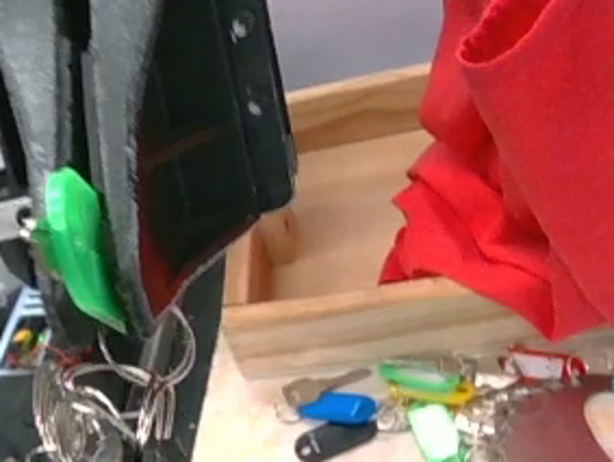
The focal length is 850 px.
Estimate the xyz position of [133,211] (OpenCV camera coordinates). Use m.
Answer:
(-0.028, -0.003, 0.136)

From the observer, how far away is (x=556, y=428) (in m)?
0.463

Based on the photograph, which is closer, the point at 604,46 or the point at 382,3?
the point at 604,46

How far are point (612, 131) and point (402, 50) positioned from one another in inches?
17.70

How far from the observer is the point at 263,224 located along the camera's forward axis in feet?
1.895

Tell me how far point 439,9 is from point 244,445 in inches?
17.44

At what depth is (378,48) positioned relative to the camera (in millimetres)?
802

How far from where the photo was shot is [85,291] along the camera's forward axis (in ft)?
0.398

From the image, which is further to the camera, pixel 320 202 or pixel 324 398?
pixel 320 202

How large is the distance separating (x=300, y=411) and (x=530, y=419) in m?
0.126

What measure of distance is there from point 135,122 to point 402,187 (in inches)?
19.55

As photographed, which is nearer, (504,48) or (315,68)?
(504,48)

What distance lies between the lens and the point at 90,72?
155mm

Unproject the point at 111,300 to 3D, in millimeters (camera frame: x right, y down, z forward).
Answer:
(-30, 11, 129)

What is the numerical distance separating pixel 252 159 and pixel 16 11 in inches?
2.55

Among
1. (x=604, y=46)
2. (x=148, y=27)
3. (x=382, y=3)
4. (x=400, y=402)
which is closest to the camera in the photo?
(x=148, y=27)

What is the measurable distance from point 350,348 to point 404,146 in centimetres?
21.1

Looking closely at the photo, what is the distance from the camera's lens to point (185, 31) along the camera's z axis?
19.3cm

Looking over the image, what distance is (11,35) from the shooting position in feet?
0.535

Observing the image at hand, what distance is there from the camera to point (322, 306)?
493mm

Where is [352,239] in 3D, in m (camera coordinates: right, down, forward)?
(0.030, 0.007, 0.605)

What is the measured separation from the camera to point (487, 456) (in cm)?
45.6

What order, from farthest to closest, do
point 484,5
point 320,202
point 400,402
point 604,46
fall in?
point 320,202, point 400,402, point 484,5, point 604,46
